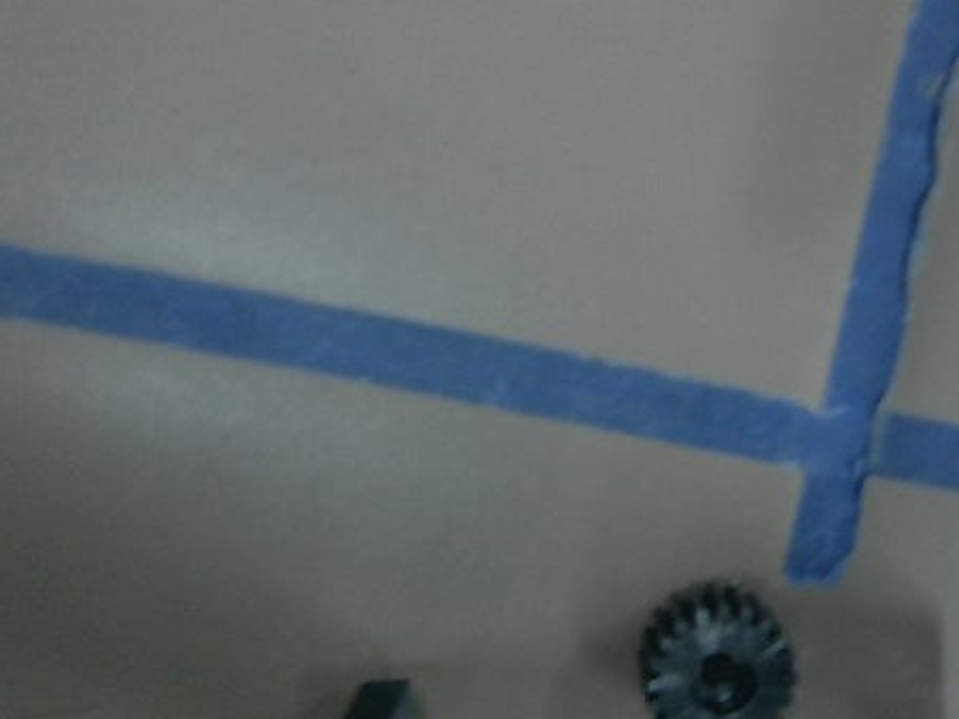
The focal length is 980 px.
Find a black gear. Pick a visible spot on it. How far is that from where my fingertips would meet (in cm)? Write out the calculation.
Where the fingertips would meet: at (690, 702), depth ≈ 16.0 cm
Black gear: at (720, 675), depth ≈ 14.7 cm
Ahead = object depth − fingertip depth = 14.7 − 16.0 = -1.3 cm
Right of the fingertips ≈ 0.3 cm
Down from the fingertips ≈ -0.9 cm
Straight-line distance = √(ahead² + right² + down²) = √((-1.3)² + 0.3² + (-0.9)²) = 1.6 cm
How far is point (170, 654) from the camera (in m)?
0.143
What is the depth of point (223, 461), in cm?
14.2
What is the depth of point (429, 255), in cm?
14.2
